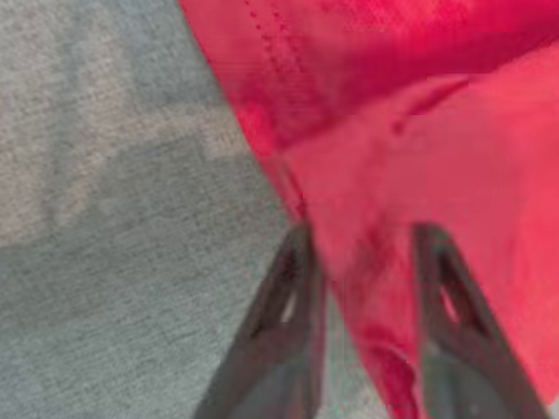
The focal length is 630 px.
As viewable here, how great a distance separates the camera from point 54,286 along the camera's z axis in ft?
0.46

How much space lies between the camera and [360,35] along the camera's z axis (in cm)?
12.7

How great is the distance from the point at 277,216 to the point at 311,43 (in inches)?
1.51

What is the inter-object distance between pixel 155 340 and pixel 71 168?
0.137ft

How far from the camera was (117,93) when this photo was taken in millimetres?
131

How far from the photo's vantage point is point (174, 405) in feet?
0.50

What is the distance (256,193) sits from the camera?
0.14m

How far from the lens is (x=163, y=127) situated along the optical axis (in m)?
0.13

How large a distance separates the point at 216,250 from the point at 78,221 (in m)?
0.03

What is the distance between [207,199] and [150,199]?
0.037 feet

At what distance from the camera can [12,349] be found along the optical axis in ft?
0.47

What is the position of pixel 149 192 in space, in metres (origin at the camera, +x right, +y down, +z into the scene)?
(-0.026, -0.004, 0.137)

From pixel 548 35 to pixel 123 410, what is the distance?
12.7 cm

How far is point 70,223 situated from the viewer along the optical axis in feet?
0.45

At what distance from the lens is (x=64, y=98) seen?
13.0cm

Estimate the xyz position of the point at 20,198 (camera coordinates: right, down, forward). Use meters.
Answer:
(-0.050, -0.002, 0.134)

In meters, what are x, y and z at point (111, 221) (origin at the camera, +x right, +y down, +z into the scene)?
(-0.034, 0.002, 0.138)

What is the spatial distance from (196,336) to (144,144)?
0.148ft
